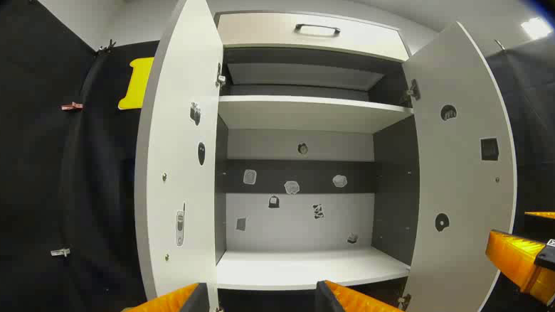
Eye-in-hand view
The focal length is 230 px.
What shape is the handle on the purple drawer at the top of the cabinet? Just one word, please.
Beige

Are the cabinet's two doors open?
Yes, both are open.

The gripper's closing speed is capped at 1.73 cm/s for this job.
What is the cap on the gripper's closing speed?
1.73 cm/s

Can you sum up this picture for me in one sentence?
An open, empty cabinet with its two doors swung wide and various small stickers or patches on its surfaces stands against dark draped cloth, with orange gripper fingers at the bottom edge.

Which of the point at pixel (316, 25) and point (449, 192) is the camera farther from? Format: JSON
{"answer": "point at pixel (316, 25)"}

